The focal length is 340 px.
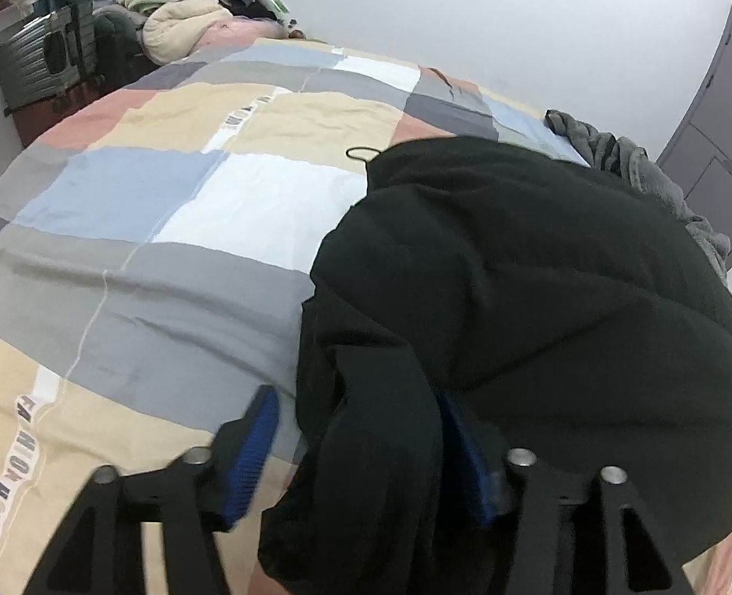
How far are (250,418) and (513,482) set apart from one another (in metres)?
0.074

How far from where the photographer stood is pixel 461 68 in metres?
1.406

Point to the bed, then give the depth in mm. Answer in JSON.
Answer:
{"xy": [106, 295], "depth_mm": 214}

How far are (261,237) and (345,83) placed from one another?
44.3 cm

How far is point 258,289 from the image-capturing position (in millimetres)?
246

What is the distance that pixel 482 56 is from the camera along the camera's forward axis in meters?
1.322

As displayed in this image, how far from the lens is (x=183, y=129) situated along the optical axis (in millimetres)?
368

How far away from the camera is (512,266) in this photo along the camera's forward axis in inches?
4.91

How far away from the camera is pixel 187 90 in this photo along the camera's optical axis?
0.447 m

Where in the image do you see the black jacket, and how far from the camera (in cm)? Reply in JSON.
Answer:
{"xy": [525, 301], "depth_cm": 11.5}

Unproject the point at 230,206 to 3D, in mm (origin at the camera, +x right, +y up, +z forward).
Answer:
(-132, 89, 300)

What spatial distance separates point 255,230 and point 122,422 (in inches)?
7.79

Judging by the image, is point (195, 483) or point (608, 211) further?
point (608, 211)

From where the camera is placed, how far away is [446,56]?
1.369 meters

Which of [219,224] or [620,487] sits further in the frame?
[219,224]

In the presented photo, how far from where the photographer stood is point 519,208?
0.135 m

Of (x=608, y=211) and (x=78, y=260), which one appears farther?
(x=78, y=260)

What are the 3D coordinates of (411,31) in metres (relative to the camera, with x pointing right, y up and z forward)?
(0.238, 1.346, 1.291)

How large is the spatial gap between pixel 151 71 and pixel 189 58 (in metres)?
0.866
